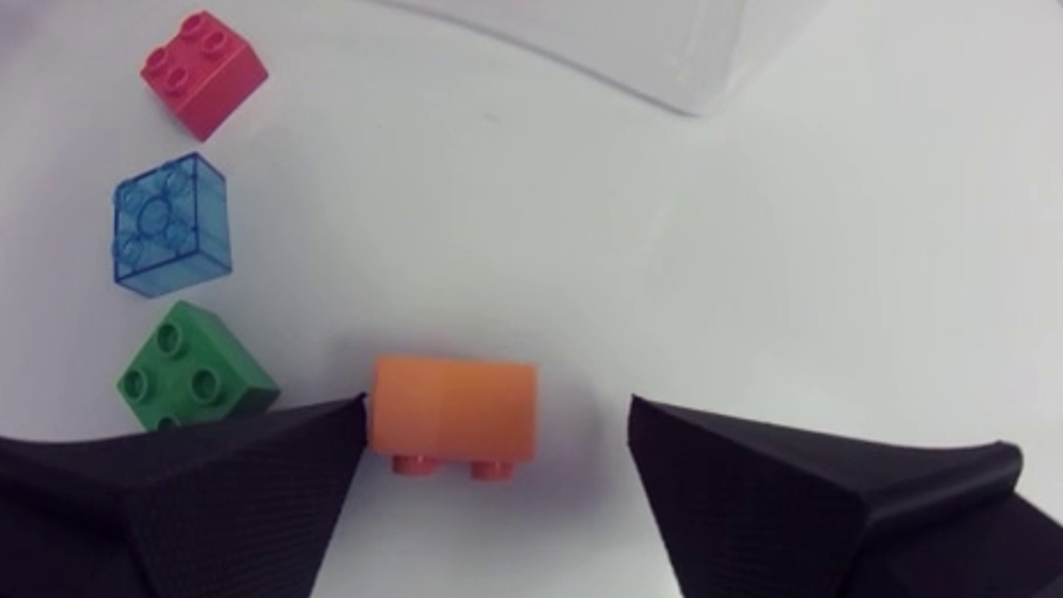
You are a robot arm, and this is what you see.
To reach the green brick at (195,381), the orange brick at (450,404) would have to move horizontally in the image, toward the left.
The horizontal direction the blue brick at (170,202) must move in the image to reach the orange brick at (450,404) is right.
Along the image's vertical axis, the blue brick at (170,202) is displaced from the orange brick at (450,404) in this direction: up.
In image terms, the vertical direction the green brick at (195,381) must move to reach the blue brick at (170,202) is up.
